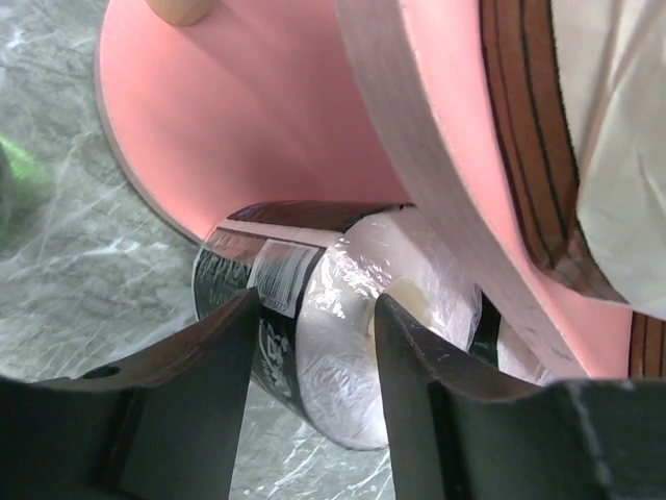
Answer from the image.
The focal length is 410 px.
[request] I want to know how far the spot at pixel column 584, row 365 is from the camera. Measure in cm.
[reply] 12.3 cm
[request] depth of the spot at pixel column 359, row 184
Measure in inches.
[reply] 11.2 in
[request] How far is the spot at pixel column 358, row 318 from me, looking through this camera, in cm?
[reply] 14.2 cm
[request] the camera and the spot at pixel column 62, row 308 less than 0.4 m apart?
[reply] yes
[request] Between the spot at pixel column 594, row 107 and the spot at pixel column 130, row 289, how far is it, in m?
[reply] 0.221 m
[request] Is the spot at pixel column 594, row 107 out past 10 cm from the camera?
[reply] no
